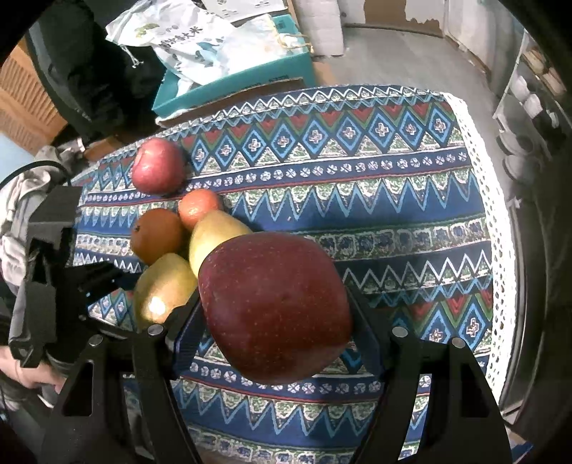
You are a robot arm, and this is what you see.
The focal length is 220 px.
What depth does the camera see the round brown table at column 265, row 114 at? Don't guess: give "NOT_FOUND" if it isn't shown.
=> NOT_FOUND
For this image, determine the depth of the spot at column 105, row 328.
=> About 11.3cm.
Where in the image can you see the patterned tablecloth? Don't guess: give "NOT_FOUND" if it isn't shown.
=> column 393, row 199
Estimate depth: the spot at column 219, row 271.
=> About 8.6cm.
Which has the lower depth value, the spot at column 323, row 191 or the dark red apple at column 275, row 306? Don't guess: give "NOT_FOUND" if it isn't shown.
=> The dark red apple at column 275, row 306.
